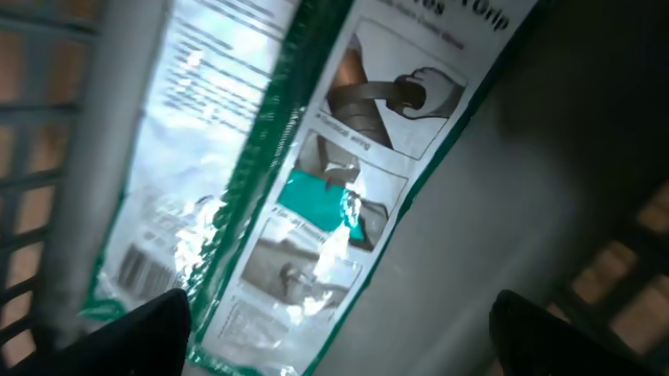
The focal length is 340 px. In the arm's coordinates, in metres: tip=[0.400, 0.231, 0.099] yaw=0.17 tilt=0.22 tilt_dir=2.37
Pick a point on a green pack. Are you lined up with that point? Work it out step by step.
Green pack: at (315, 210)
Where the gripper would land: (353, 221)
Offset right in the picture ≈ -0.019 m
Offset up in the picture ≈ 0.004 m
Picture right, in the arm's axes = (cos(yaw), sin(yaw)) = (cos(0.17), sin(0.17)) = (0.986, 0.169)
Picture up, in the arm's axes = (-sin(yaw), cos(yaw)) = (-0.169, 0.986)
Move = offset right × picture right + offset up × picture up = -0.019 × (0.986, 0.169) + 0.004 × (-0.169, 0.986) = (-0.019, 0.001) m
Goal = tip + move = (0.400, 0.231) + (-0.019, 0.001) = (0.381, 0.232) m
Distance to move = √((-0.019)² + 0.001²) = 0.019 m
Lined up (within 0.02 m)? 0.019 < 0.02, so yes
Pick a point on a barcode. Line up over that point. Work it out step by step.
Barcode: at (137, 274)
Where the gripper would land: (353, 221)
Offset right in the picture ≈ -0.122 m
Offset up in the picture ≈ -0.041 m
Picture right, in the arm's axes = (cos(yaw), sin(yaw)) = (cos(0.17), sin(0.17)) = (0.986, 0.169)
Picture up, in the arm's axes = (-sin(yaw), cos(yaw)) = (-0.169, 0.986)
Move = offset right × picture right + offset up × picture up = -0.122 × (0.986, 0.169) + (-0.041) × (-0.169, 0.986) = (-0.113, -0.061) m
Goal = tip + move = (0.400, 0.231) + (-0.113, -0.061) = (0.287, 0.170) m
Distance to move = √((-0.113)² + (-0.061)²) = 0.128 m
Lined up to begin with (within 0.02 m)? 0.128 ≥ 0.02, so no
